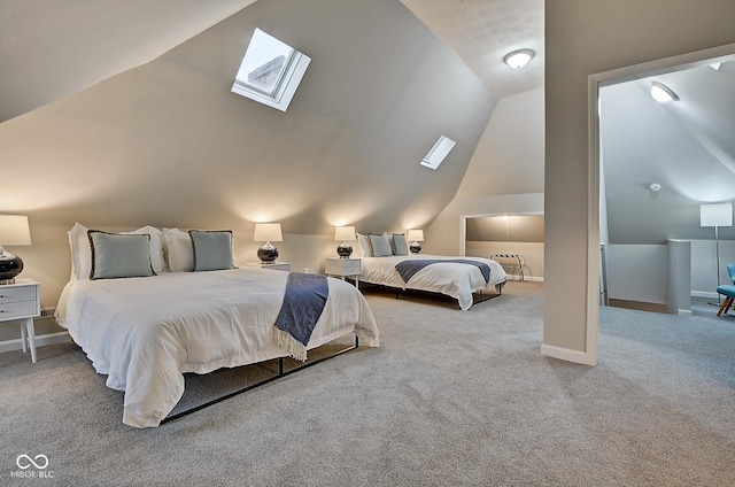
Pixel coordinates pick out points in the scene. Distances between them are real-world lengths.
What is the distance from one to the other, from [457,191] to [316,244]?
10.8 feet

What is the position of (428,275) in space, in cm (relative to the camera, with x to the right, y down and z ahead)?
(84, 43, 481)

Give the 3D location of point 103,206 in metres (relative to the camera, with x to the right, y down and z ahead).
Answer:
(-2.62, -0.37, 3.48)

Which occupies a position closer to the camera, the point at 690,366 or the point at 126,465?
the point at 126,465

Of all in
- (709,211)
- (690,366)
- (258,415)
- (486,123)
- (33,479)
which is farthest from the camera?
(486,123)

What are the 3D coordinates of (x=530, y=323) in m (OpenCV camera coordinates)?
(1.78, 0.88, 3.85)

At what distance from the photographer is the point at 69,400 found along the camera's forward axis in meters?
2.10

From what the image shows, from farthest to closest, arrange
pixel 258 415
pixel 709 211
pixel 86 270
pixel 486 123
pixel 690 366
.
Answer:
pixel 486 123 > pixel 709 211 > pixel 86 270 > pixel 690 366 > pixel 258 415

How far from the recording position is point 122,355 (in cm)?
183

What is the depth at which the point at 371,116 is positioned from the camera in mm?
4246

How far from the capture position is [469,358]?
9.09 ft

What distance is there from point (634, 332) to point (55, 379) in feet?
16.1

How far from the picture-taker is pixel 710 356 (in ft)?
9.18

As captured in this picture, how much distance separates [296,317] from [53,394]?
1542mm

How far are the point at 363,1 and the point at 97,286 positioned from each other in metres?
3.15

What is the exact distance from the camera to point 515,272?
765cm

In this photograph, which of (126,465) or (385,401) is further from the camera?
(385,401)

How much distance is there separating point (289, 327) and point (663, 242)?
5689 mm

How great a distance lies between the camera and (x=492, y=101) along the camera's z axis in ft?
17.9

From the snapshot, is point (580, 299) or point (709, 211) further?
point (709, 211)

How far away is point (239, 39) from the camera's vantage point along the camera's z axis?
2764 mm

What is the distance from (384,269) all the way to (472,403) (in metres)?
3.48

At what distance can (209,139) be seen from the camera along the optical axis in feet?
11.2
